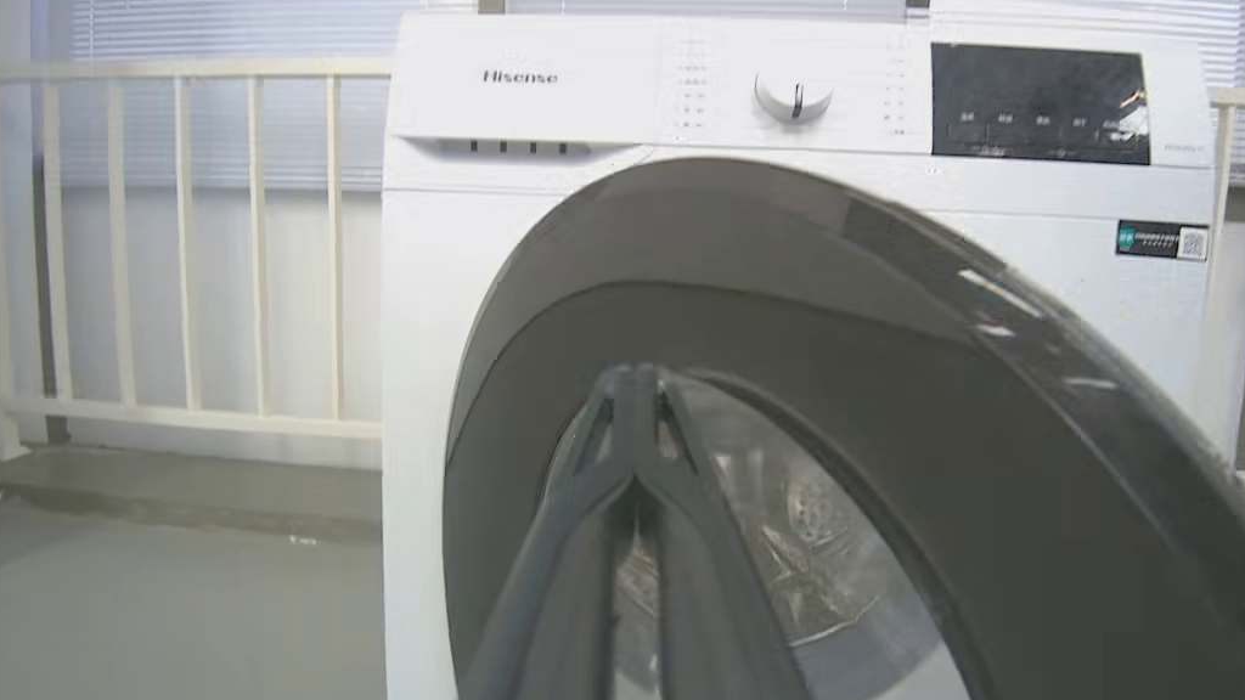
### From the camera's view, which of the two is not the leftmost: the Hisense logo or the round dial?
The round dial.

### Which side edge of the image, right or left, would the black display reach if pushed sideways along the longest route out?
Left.

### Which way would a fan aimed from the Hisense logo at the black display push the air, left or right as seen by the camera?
Right.

